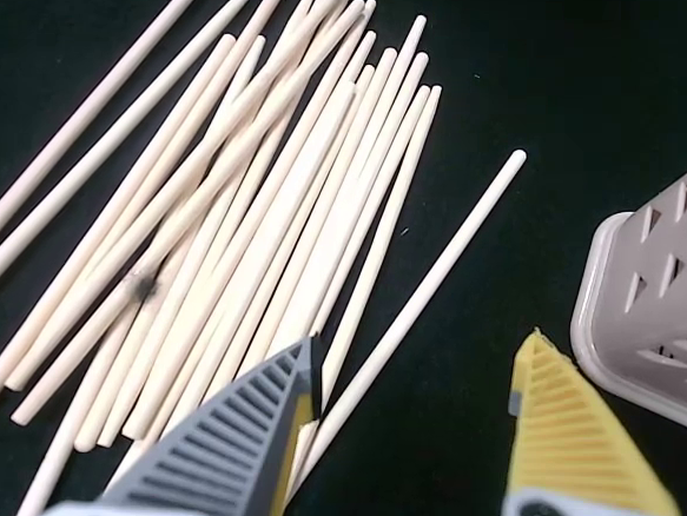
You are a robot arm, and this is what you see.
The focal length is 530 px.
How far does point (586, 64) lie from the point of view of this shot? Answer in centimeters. 23 cm.
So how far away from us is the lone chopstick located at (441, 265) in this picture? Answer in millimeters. 190 mm.
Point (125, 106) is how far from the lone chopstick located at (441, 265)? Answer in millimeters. 130 mm.
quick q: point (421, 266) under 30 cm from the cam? Yes.
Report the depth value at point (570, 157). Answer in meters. 0.22 m.
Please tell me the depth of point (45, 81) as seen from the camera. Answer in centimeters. 20 cm.
